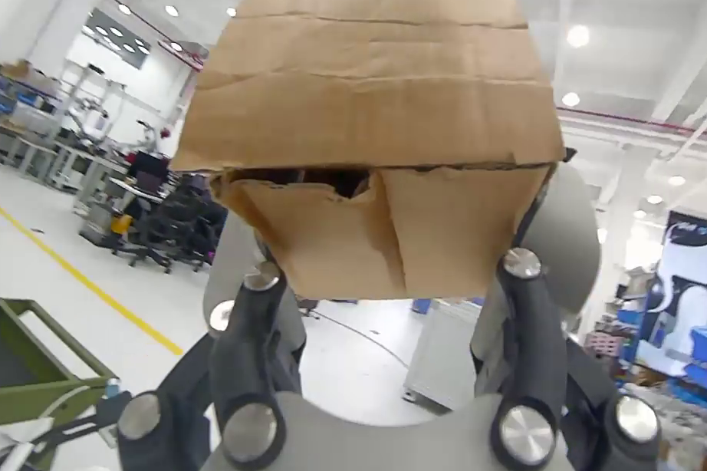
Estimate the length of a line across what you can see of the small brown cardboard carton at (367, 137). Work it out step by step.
Real span ≈ 7.8 cm
Endpoints: (180, 141), (560, 133)
Apparent span = √((560 - 180)² + (141 - 133)²) = 380 px
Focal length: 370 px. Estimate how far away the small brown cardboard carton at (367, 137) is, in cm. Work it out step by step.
Depth = focal length × real span / apparent span = 370 × 7.8 / 380 = 7.6 cm
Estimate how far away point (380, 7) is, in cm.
9.3
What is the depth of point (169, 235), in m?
4.299
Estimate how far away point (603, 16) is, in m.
4.119
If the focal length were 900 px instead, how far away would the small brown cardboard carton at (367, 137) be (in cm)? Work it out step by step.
Depth = focal length × real span / apparent span = 900 × 7.8 / 380 = 18.5 cm
